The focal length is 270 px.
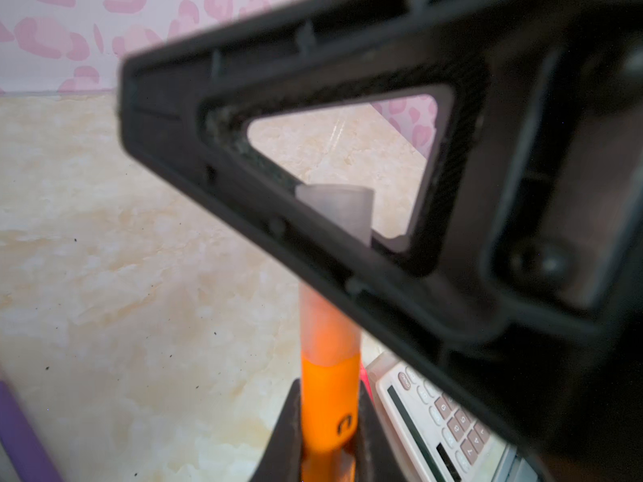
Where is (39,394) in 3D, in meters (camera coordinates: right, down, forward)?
(-0.228, 0.117, 0.222)

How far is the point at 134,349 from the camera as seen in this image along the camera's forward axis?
26.0 centimetres

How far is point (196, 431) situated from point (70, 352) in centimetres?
13.0

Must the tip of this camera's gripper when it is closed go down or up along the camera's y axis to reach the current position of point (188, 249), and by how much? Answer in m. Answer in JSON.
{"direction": "up", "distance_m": 0.041}

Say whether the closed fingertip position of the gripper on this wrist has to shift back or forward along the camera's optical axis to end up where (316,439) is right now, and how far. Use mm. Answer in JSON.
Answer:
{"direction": "back", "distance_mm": 27}

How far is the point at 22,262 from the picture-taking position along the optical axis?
0.27 m

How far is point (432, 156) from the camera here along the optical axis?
0.06m

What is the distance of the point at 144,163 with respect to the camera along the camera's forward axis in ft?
0.16

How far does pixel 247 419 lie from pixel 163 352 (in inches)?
4.01

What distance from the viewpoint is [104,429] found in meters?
0.22

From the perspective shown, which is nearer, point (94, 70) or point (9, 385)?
point (9, 385)

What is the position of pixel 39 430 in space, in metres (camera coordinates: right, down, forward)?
(-0.216, 0.136, 0.211)

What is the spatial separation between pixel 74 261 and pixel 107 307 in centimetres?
6.2

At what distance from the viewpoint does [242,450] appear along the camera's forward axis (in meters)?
0.24

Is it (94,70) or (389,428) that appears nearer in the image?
(389,428)

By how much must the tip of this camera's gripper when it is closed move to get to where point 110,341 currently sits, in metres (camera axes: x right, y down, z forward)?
(-0.199, 0.037, 0.164)

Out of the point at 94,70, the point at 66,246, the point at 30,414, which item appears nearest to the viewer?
the point at 30,414

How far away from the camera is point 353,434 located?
73 mm

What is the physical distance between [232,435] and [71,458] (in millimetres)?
117

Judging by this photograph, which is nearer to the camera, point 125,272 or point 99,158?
point 125,272

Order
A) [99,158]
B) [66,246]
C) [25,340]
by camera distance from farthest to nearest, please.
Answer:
[99,158]
[66,246]
[25,340]

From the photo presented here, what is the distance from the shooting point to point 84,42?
410 mm

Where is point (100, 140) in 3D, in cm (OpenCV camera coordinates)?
(-30.9, -13.2, 38.3)

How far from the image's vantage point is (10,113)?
360mm

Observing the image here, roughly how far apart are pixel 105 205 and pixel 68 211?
35 millimetres

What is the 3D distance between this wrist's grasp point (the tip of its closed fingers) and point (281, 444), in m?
0.03

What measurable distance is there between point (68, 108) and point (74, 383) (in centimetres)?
37.0
